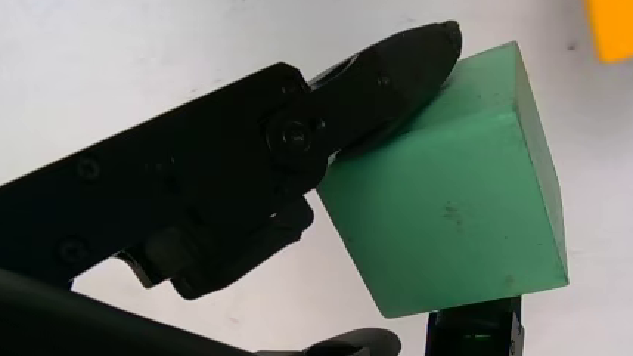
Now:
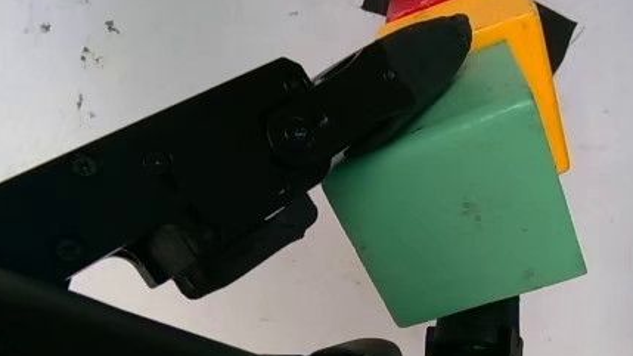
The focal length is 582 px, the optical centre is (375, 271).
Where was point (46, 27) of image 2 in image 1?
out of view
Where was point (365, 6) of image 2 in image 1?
out of view
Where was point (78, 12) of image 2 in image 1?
out of view
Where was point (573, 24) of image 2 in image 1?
out of view
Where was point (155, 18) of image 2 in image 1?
out of view
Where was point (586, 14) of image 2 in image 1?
out of view
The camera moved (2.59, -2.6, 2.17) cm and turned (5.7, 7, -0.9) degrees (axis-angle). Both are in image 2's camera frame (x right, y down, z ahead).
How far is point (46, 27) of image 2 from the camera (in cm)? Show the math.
Match in image 1: out of view, so can't triangulate
Estimated depth ≈ 25.5 cm
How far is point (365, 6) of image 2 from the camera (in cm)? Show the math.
Match in image 1: out of view, so can't triangulate
Estimated depth ≈ 24.1 cm
